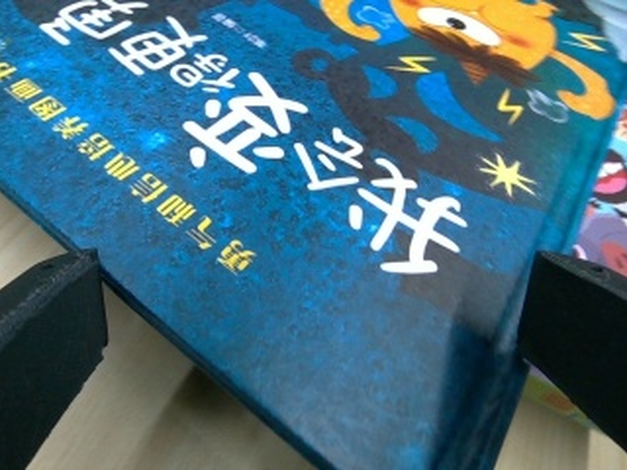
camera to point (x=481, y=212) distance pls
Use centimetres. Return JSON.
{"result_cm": 11.8}

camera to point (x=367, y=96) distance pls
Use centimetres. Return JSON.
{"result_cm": 14.9}

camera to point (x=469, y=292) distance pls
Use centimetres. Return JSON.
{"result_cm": 10.0}

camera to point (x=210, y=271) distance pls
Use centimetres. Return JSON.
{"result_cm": 8.8}

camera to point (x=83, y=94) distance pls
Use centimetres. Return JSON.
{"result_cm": 11.3}

